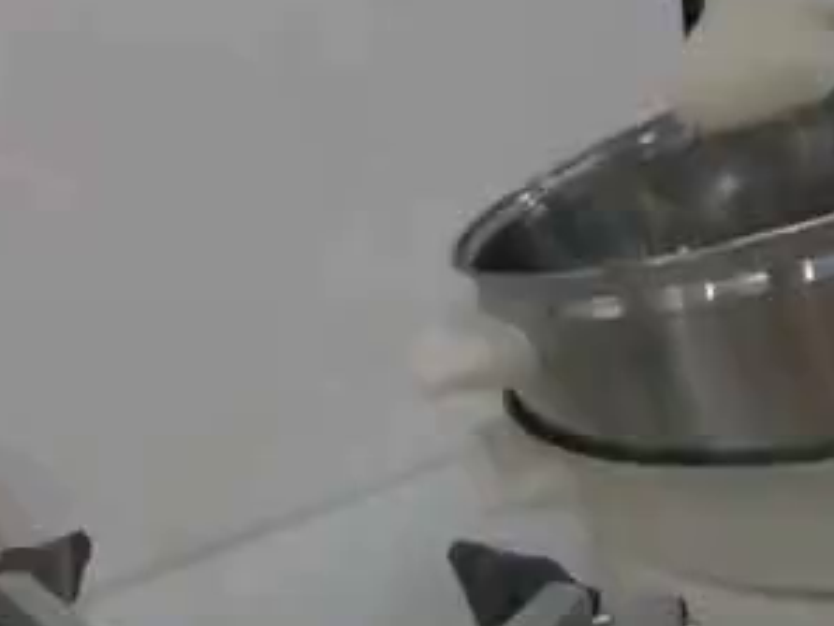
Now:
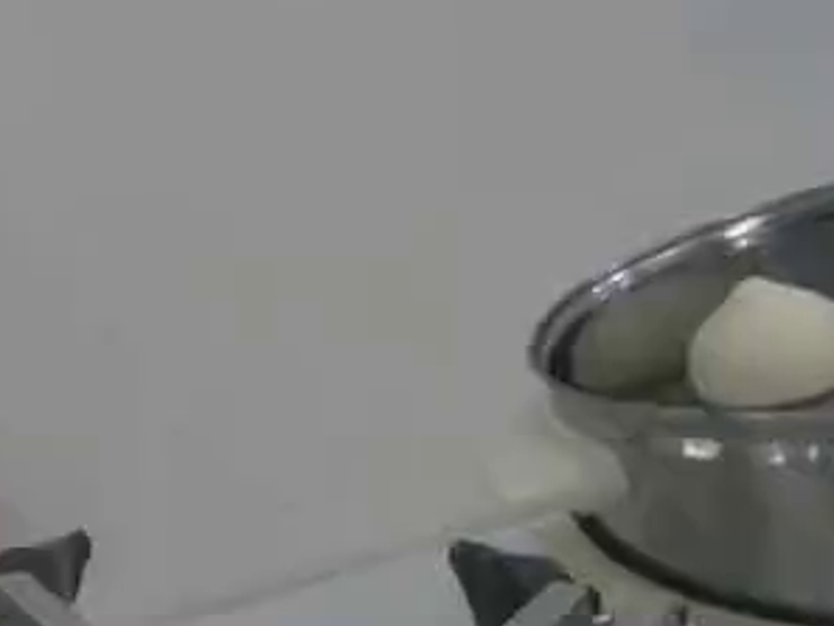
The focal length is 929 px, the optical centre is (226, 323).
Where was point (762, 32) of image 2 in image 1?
out of view
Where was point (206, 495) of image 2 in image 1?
[191, 442]
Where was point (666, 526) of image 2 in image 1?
[585, 390]
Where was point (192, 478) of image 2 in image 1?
[176, 426]
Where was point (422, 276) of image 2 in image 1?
[385, 210]
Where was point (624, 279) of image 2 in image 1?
[562, 182]
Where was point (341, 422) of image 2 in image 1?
[316, 360]
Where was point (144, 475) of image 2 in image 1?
[129, 427]
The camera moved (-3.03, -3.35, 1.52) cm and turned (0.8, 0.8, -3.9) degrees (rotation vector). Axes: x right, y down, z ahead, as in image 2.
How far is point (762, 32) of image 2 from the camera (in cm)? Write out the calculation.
Same point in image 1: out of view, so can't triangulate
Estimated depth ~ 62.2 cm
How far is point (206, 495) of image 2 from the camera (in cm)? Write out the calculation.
Same point in image 1: (191, 442)
Lens distortion: small
Corrected for the turn = (191, 442) rotated by (-0.8, -0.8, 3.9) degrees = (169, 452)
Parallax in y = 452 - 495 = -43 px
Pixels from centre = 452 - 323 = 129 px
Depth = (focal length * move down - pixels from centre * move ahead) / parallax = (929 * (-3.35) - 129 * 1.52) / (-43) = (-3112.15 - 196.08) / (-43) = -3308.23 / (-43) = 76.9 cm
